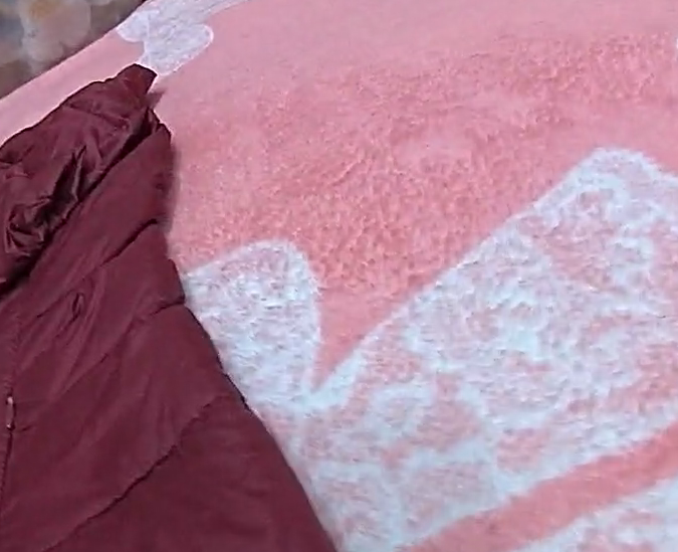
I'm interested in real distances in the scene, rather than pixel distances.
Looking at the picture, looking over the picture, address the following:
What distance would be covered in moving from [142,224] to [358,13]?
225 mm

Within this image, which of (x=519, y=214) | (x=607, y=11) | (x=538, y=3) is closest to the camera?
(x=519, y=214)

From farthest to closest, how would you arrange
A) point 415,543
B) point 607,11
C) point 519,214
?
point 607,11 > point 519,214 > point 415,543

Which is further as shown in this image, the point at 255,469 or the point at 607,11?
the point at 607,11

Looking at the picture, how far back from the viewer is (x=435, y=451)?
135 mm

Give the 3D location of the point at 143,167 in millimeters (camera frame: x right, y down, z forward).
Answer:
(-96, -58, 306)

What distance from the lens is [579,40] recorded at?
0.831ft

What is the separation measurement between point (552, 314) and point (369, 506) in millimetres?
66

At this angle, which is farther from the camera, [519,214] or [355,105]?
[355,105]

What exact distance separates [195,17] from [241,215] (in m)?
0.419

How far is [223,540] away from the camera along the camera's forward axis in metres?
0.117

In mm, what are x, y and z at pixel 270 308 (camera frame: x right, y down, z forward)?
(-21, 10, 194)

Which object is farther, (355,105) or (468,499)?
(355,105)

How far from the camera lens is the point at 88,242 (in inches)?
10.45

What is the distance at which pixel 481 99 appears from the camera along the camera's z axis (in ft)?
0.796

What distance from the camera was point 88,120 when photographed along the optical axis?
368 millimetres

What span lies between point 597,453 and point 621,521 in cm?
1.6

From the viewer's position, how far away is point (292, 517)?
119 mm

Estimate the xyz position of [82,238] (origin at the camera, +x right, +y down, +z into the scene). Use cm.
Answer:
(-11.6, -2.0, 27.2)

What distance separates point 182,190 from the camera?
0.294m

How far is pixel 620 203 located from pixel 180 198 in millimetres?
196

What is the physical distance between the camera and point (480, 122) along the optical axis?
0.228 meters

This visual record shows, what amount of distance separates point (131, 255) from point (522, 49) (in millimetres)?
194
